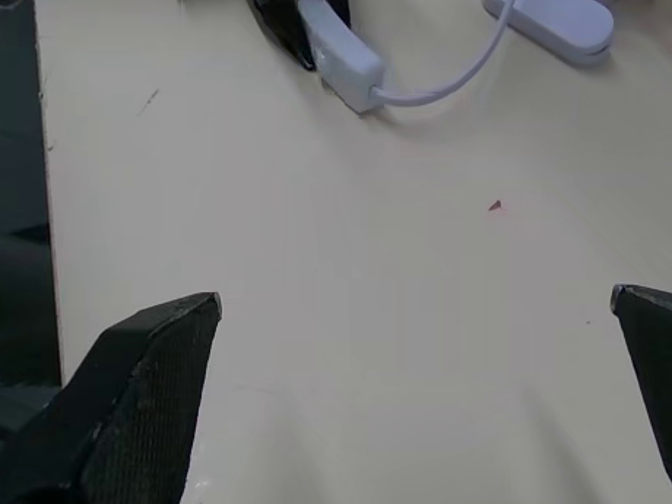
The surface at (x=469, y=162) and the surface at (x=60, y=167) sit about 171 mm from each other.
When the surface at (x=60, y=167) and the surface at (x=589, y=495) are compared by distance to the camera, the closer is the surface at (x=589, y=495).
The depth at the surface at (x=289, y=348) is 196 mm.
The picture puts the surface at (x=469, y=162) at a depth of 243 mm.
